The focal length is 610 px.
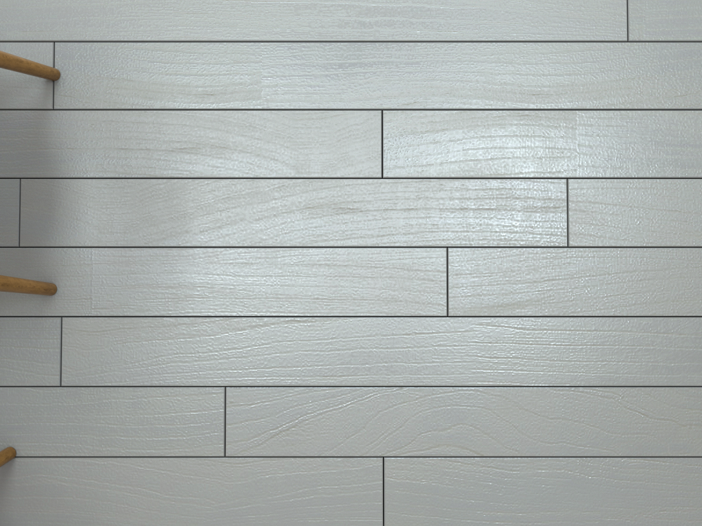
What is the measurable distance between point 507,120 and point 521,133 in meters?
0.04

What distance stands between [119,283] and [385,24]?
0.70 m

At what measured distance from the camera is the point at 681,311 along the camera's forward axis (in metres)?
1.14

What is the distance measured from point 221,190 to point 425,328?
18.3 inches

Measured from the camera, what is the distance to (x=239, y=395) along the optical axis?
1139 millimetres

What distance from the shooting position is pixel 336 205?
1.15 m

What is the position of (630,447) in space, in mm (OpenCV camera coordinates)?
(522, 380, 1136)

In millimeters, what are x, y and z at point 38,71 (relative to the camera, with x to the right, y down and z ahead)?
(-564, -313, 1097)

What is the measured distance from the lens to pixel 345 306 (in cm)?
114

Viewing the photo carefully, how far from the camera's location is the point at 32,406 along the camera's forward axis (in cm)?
114

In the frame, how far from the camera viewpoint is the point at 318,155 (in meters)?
1.15

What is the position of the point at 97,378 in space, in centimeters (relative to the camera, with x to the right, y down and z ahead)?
(-48, 25, 114)

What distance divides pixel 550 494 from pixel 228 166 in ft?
2.83

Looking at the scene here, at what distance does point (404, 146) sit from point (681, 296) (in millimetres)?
595

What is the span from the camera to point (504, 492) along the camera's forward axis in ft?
3.72

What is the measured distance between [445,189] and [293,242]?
1.00 ft

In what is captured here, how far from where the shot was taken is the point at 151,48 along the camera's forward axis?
3.80ft

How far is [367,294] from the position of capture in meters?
1.14
